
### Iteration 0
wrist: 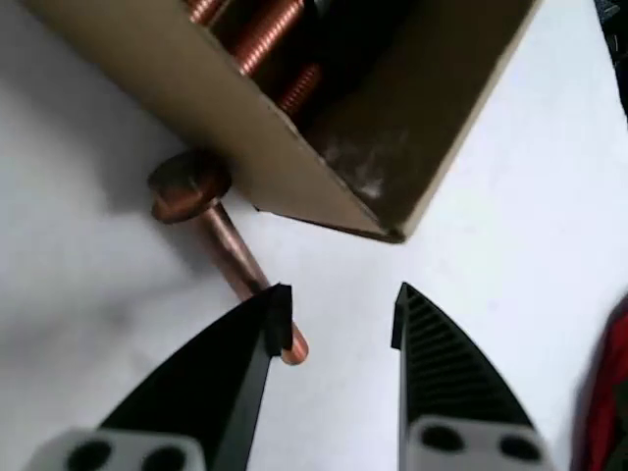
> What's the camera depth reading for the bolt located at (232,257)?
The bolt located at (232,257) appears at a camera distance of 12.4 cm.
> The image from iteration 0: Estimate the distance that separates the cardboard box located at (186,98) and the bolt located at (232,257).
The distance of the cardboard box located at (186,98) from the bolt located at (232,257) is about 4.6 cm.
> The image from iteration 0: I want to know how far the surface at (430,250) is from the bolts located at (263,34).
The distance of the surface at (430,250) from the bolts located at (263,34) is about 12.0 cm.

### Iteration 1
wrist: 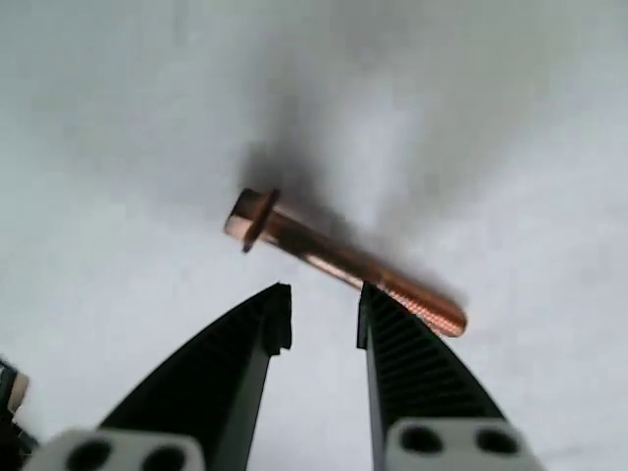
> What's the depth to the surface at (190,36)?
The camera is separated from the surface at (190,36) by 11.7 cm.
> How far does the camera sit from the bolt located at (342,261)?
The bolt located at (342,261) is at a depth of 13.7 cm.
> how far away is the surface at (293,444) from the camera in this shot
The camera depth at the surface at (293,444) is 19.3 cm.
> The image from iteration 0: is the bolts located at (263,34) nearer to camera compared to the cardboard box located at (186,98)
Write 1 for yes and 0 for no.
0
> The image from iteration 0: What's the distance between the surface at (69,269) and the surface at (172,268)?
In the real scene, the surface at (69,269) and the surface at (172,268) are separated by 2.6 cm, point to point.
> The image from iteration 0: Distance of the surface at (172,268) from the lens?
Seen from the camera, the surface at (172,268) lies at a depth of 12.4 cm.
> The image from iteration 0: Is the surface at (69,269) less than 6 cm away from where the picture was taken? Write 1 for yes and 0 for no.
0
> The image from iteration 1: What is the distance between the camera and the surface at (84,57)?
The surface at (84,57) sits 12.6 cm from the camera.
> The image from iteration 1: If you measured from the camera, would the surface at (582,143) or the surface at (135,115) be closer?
Of the surface at (582,143) and the surface at (135,115), the one in front from the camera's view is the surface at (582,143).
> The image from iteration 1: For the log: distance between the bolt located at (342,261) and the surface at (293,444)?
The distance of the bolt located at (342,261) from the surface at (293,444) is about 10.1 cm.
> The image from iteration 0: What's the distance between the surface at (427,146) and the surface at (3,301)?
The real-world distance between the surface at (427,146) and the surface at (3,301) is approximately 10.3 cm.
